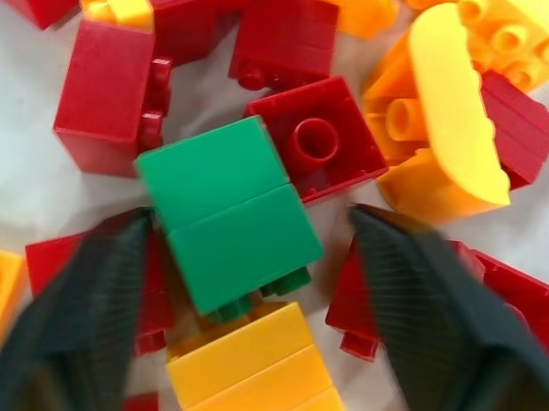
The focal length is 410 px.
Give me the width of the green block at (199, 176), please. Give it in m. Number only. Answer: 0.018
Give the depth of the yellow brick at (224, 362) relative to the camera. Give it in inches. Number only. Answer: 3.6
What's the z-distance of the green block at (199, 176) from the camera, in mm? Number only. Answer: 93
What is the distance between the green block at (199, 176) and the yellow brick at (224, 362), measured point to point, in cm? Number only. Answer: 4.2
